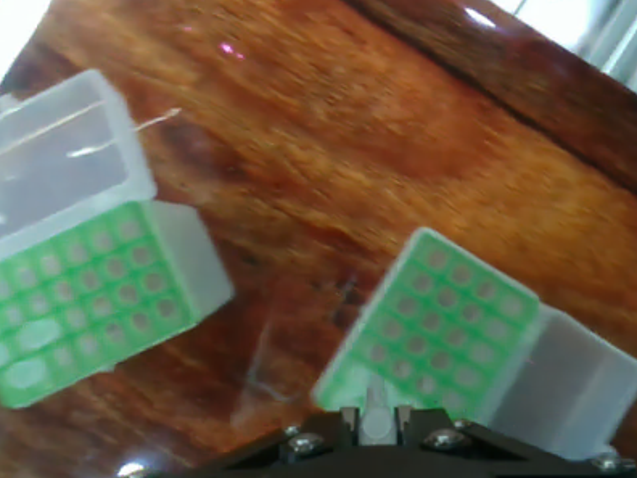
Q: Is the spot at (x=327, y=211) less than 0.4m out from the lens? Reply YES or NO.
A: NO
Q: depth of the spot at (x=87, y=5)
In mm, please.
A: 583mm
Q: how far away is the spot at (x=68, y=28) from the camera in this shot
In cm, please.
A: 59cm
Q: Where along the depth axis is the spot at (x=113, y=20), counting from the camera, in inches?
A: 23in
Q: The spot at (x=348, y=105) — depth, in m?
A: 0.57m
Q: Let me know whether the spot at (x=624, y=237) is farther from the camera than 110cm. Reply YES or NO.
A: NO
